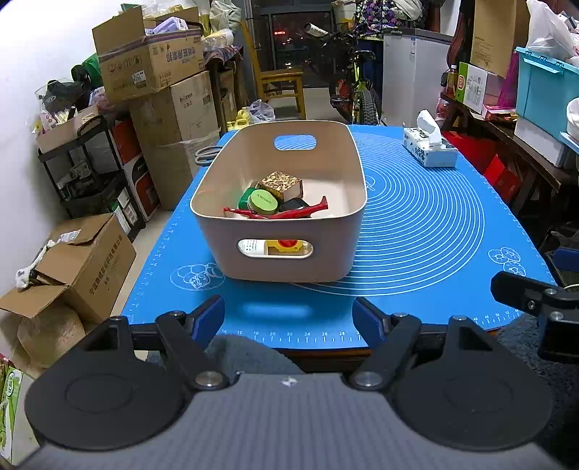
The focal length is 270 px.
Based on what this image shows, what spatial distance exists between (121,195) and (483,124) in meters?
1.631

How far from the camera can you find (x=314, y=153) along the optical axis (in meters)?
0.502

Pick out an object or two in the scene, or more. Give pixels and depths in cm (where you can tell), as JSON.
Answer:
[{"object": "beige bin", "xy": [279, 217]}, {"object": "green-lidded jar", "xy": [261, 201], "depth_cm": 43.0}, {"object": "bench", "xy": [416, 311]}, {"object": "bicycle", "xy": [356, 90]}, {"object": "tissue box", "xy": [429, 151], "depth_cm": 52.1}, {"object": "gold-patterned box", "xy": [281, 183], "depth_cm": 44.9}]

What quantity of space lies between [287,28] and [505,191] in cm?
293.8

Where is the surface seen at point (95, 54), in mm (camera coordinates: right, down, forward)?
(-949, -883, 806)

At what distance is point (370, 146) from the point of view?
2.088ft

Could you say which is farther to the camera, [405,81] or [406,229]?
[405,81]

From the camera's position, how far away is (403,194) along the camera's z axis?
1.564 feet

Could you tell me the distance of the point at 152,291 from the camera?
0.344 meters

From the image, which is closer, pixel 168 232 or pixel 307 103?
pixel 168 232

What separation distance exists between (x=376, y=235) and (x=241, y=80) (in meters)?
1.953

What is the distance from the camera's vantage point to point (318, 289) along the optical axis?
33.4 centimetres

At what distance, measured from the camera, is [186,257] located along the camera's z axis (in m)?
0.391

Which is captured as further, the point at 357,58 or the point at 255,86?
the point at 255,86

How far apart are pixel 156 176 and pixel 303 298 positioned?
1130mm

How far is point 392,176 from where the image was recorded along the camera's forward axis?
1.721 ft

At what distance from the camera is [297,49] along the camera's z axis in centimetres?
266.6

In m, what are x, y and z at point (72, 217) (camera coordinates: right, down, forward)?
(-1.048, -0.089, 0.972)
